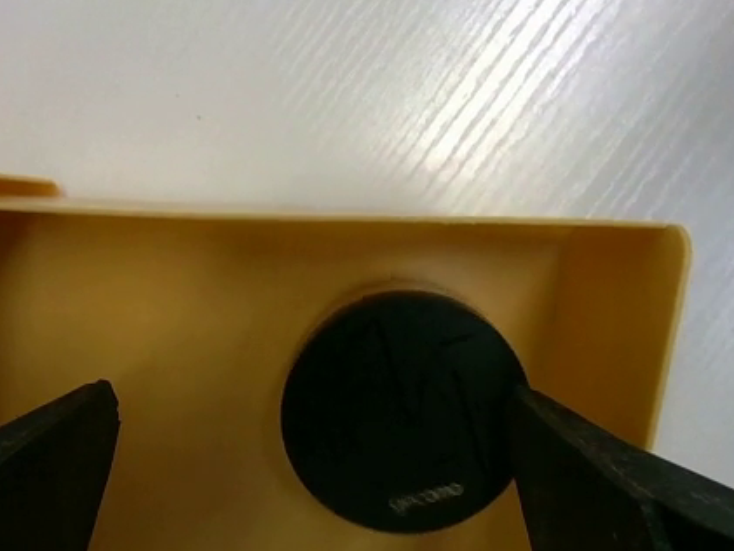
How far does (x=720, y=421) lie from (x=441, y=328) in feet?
0.34

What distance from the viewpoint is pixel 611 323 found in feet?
0.56

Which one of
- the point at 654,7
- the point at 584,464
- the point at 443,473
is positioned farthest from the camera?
the point at 654,7

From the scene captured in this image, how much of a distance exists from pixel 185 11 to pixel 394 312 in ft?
0.35

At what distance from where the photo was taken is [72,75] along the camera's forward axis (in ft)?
0.63

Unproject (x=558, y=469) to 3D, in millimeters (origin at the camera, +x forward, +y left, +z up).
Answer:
(114, -32, -33)

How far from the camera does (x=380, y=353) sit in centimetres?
14.5

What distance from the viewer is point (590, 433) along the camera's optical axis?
11.2cm

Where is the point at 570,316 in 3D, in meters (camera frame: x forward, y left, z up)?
(0.184, -0.054, -0.011)

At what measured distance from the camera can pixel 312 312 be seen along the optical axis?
0.19 meters

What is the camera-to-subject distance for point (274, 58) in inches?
7.51

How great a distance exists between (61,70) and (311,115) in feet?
0.24

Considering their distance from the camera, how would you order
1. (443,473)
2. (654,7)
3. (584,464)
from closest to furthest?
(584,464) < (443,473) < (654,7)

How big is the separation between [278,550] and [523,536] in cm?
7.3

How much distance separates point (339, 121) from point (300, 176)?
0.02 metres

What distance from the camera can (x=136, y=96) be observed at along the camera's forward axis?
0.19m

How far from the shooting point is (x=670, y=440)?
7.76 inches

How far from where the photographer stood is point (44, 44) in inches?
7.56

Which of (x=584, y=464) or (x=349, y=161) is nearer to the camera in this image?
(x=584, y=464)

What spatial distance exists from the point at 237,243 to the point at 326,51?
0.06m

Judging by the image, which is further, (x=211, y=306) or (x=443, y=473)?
(x=211, y=306)

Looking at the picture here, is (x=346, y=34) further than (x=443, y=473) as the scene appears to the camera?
Yes

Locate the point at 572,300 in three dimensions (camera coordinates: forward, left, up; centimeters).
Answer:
(18.5, -5.5, -0.7)
